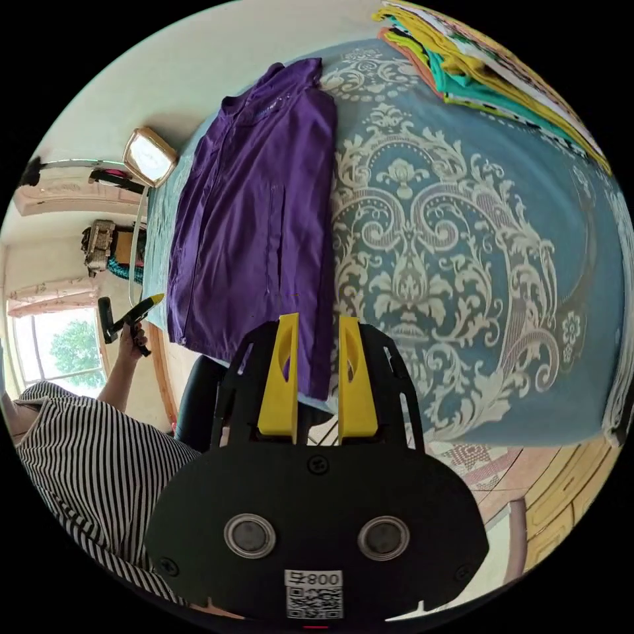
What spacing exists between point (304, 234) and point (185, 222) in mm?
370

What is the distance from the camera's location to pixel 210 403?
12.76 inches

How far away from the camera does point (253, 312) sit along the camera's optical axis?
0.238 meters

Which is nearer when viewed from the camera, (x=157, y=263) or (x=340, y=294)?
(x=340, y=294)

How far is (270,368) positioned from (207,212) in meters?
0.348

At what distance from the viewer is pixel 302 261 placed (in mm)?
185

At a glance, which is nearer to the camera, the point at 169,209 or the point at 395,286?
the point at 395,286

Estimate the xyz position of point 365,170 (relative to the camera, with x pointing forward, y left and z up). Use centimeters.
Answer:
(14.9, -4.7, 15.6)

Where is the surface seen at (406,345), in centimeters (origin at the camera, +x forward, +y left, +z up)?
(15.0, -7.6, -2.0)

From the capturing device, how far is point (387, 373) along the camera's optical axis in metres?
0.080

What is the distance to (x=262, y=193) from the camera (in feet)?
0.689

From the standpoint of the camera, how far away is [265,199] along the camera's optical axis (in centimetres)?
20.9

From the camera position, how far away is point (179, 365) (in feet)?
5.569

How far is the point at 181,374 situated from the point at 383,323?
2.303m

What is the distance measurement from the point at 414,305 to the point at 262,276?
0.178 m

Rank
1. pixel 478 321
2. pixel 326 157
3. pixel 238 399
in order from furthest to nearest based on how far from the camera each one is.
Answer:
1. pixel 326 157
2. pixel 478 321
3. pixel 238 399

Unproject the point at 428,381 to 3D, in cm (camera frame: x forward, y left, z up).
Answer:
(14.1, -9.6, -5.1)

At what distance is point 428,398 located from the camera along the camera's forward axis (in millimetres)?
141

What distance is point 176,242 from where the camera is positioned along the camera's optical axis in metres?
0.359

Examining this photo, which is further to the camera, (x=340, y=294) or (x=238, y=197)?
(x=238, y=197)

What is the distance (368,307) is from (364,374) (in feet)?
0.319

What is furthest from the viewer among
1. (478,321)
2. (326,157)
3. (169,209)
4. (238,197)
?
(169,209)

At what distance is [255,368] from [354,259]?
0.135 meters
